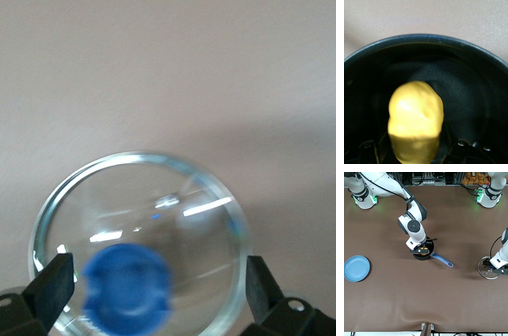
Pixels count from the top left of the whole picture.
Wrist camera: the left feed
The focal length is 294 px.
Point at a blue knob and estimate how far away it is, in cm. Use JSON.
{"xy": [126, 287], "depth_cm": 17.8}
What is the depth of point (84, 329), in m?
0.237
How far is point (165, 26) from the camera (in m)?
0.223
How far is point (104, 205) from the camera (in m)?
0.232
